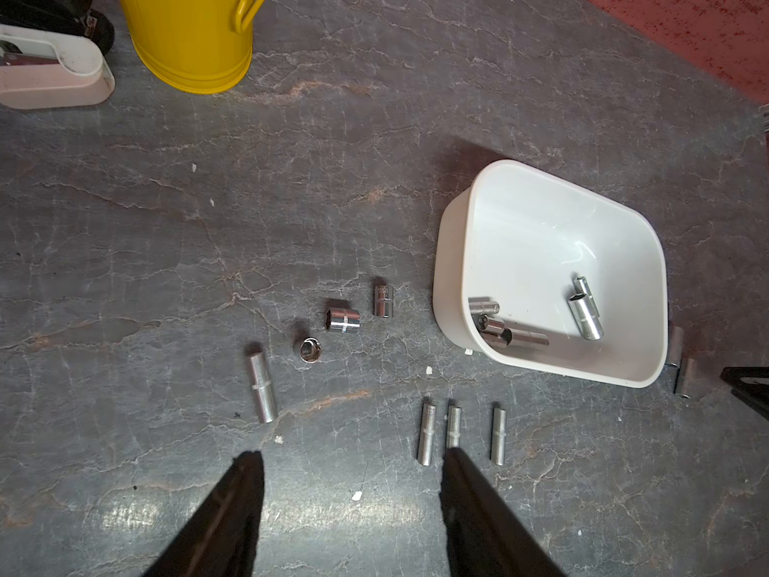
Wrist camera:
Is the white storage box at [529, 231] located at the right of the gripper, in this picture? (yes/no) yes
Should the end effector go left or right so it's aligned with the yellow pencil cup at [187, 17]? left
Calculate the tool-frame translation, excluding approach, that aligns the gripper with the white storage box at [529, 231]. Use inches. 7.8 in right; 1.6 in down
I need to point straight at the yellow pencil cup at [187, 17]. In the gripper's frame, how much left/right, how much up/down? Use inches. 4.0 in left; 5.0 in up
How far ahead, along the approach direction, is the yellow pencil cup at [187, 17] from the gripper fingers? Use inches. 7.5 in
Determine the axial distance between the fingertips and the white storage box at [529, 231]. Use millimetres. 292 mm
